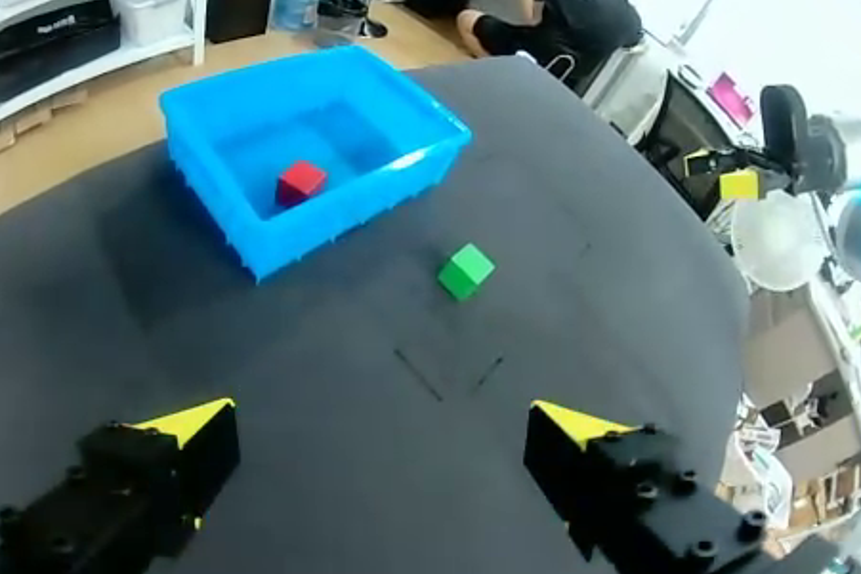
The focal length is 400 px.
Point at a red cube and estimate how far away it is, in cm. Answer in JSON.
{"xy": [300, 180], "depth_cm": 31.1}
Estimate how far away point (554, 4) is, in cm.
145.8
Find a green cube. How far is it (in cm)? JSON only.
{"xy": [466, 269], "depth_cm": 31.3}
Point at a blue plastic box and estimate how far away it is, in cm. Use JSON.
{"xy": [338, 109], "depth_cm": 42.4}
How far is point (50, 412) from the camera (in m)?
0.18
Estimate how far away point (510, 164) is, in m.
0.47
